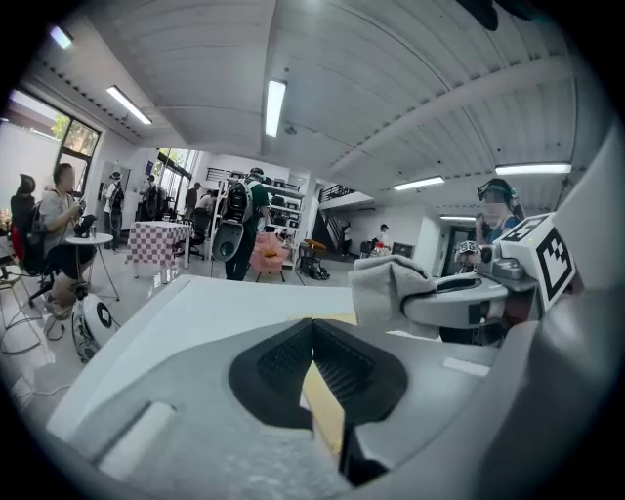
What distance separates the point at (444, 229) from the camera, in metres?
It's roughly 4.778m from the lens.
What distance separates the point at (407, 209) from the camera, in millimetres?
Maybe 4714mm.
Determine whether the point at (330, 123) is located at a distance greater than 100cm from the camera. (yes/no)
Yes
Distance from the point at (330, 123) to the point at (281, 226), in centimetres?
~237.8cm
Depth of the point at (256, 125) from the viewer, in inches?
I'd say 92.6in.
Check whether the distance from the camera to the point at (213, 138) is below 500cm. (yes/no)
Yes
